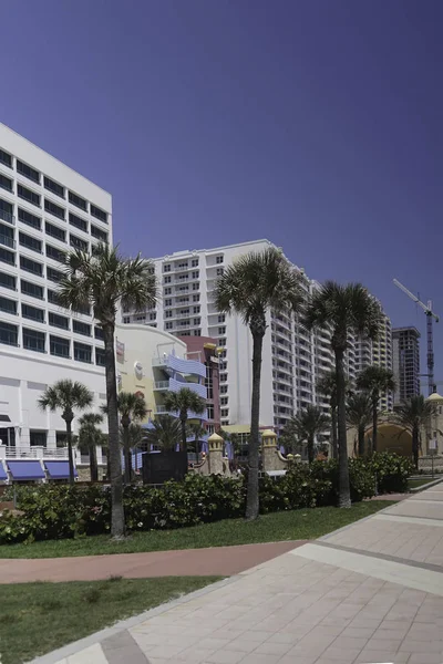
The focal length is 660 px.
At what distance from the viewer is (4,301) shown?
204 ft

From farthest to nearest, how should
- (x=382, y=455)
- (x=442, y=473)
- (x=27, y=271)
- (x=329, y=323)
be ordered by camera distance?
(x=27, y=271) > (x=442, y=473) > (x=382, y=455) > (x=329, y=323)

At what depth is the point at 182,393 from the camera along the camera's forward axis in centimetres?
6147

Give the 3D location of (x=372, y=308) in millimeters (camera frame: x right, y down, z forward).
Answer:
(5628, -886, 24656)

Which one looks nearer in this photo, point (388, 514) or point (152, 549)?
point (152, 549)

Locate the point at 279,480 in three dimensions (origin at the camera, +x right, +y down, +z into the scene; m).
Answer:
(2.01, 5.16, 22.94)

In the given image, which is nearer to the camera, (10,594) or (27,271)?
(10,594)

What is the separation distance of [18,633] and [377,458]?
25.6 meters

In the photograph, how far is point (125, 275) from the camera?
1789cm

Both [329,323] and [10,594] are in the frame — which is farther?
[329,323]

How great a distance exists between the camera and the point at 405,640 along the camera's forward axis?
21.7 ft

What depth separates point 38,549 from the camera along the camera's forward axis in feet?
52.6

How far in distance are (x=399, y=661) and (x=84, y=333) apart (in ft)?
231

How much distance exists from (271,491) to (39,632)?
15294 millimetres

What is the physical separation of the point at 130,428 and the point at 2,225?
76.2 feet

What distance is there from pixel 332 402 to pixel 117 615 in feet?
151

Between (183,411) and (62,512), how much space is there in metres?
43.4

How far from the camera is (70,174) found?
74688 millimetres

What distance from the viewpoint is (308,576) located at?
10438mm

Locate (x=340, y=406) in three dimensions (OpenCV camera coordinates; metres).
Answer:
(4.42, 2.78, 24.61)

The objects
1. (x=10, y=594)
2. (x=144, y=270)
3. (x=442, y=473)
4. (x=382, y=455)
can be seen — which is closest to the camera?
(x=10, y=594)

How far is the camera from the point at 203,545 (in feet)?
49.9

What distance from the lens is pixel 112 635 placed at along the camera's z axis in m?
7.21
